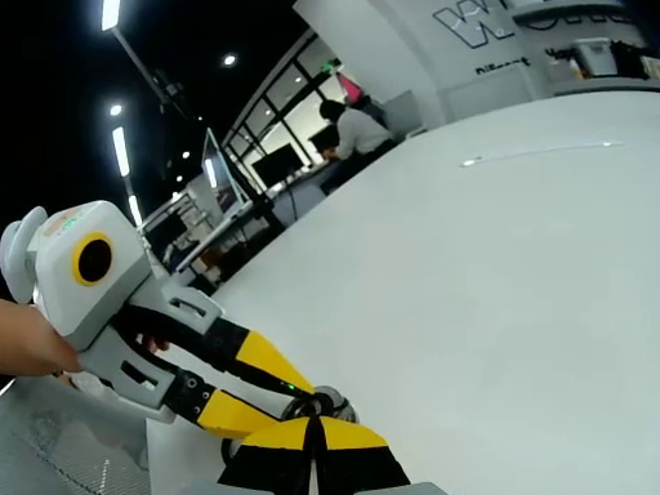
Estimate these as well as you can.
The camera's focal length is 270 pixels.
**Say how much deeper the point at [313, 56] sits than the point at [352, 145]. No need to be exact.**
73 cm

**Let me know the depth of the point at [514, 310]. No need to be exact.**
13 cm

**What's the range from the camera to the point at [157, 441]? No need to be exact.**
19 cm

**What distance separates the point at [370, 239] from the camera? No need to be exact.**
34 cm

